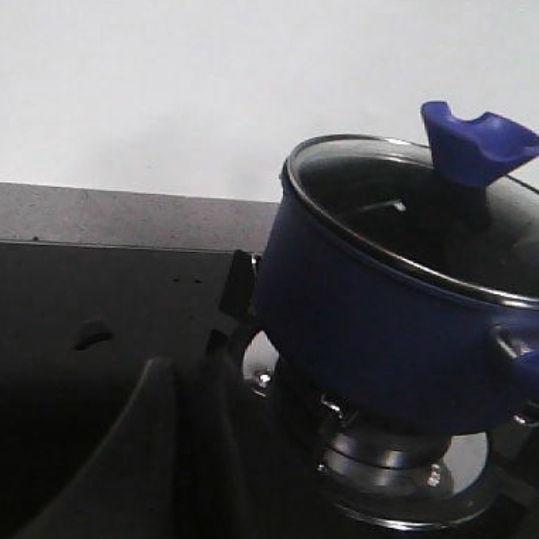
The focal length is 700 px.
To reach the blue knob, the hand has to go right.
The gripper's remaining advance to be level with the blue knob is 208 mm.
